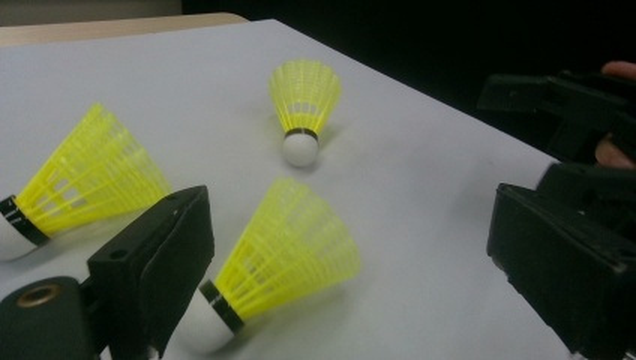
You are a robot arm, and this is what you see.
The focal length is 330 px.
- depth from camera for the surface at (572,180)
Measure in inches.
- Approx. 5.6 inches
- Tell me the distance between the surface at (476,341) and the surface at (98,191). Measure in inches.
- Approx. 8.4 inches
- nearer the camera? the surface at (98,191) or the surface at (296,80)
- The surface at (98,191)
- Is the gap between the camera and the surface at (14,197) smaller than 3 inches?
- Nope
